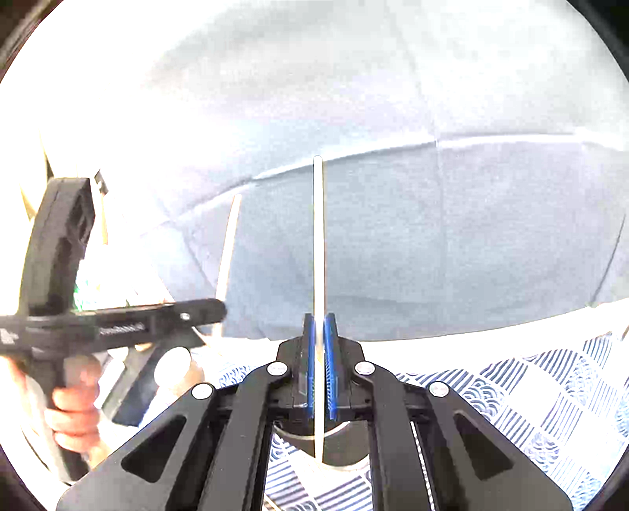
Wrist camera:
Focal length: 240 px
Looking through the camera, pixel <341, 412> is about 6.7 cm away.
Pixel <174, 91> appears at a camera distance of 22.6 cm.
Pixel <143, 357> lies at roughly 44.8 cm from the camera.
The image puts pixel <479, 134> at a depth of 17.5 cm.
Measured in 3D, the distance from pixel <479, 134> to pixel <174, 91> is 37.3 cm.
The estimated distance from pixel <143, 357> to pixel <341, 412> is 59.8 cm.
